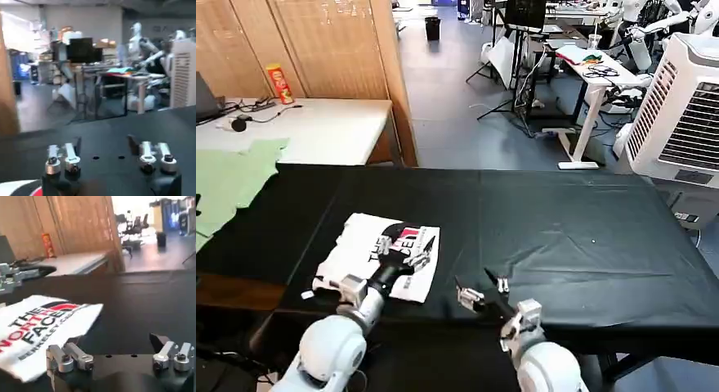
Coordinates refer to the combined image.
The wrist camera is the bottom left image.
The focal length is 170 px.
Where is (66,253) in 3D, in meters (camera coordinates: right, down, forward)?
(-0.301, -0.389, 1.691)

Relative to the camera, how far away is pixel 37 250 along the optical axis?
1.813 meters

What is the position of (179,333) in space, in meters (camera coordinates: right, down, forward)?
(0.150, 0.072, 0.306)

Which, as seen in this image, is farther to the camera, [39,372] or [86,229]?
[86,229]

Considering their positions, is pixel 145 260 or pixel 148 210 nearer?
pixel 145 260

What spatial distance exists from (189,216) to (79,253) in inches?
226.09

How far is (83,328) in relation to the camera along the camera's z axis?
14.92 inches

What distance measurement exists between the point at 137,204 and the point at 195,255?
3456 mm

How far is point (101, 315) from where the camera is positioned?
1.442 feet

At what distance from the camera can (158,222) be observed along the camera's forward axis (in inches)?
242.20

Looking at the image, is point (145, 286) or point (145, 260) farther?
point (145, 260)

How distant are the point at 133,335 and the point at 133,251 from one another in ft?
17.208

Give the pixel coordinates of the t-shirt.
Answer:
[25, 329]

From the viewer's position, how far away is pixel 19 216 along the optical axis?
173.5 cm

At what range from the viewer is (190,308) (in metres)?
0.368

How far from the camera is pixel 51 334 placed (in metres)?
0.372

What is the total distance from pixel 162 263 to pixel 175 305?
3384 millimetres

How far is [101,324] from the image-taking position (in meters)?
0.401
